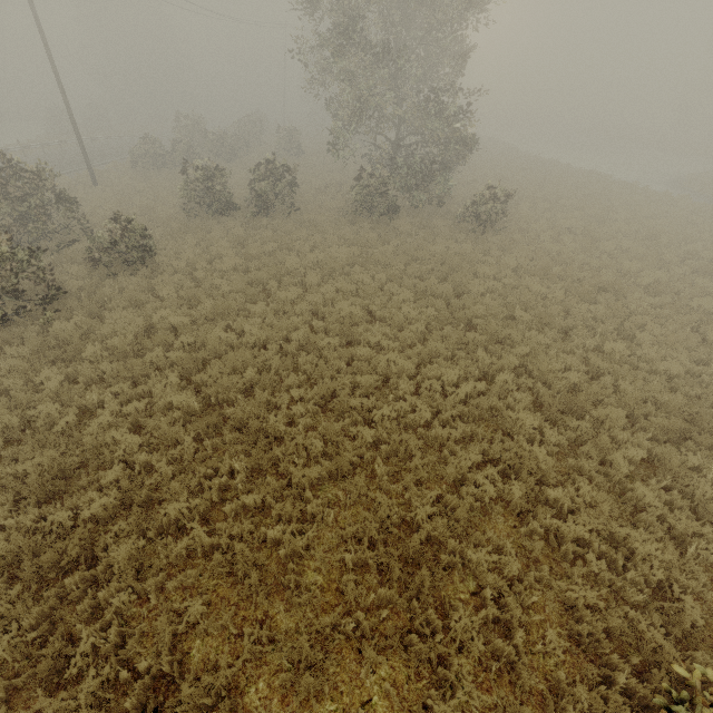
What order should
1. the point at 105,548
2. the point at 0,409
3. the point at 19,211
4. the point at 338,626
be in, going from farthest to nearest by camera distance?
the point at 19,211
the point at 0,409
the point at 105,548
the point at 338,626

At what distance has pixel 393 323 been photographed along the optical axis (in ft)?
36.4

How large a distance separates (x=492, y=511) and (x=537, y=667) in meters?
2.21

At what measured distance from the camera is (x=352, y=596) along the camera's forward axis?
5.14 meters

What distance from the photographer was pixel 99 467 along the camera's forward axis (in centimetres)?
712

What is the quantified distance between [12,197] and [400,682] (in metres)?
18.6

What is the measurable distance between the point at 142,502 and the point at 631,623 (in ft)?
25.6

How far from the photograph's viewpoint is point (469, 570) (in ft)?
19.0

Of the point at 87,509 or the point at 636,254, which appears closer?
the point at 87,509

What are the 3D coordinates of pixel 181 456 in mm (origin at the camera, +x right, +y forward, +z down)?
(-3636, 7387, 2066)

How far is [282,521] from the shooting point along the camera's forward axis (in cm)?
635

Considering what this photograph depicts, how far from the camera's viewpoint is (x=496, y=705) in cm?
454

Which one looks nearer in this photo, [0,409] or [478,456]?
[478,456]

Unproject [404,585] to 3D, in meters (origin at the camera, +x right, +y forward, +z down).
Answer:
(0.76, 5.60, 3.59)

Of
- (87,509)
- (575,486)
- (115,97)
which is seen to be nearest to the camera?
(87,509)

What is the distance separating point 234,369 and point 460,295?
28.1 ft

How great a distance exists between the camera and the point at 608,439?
7.48 m

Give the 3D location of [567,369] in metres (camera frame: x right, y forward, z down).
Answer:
(5.83, 9.85, 0.35)

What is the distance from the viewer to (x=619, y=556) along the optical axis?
5.78 metres

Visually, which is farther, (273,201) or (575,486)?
(273,201)

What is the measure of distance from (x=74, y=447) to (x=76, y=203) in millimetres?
12480

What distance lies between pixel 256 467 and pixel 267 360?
331cm

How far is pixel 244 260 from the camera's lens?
48.5 ft
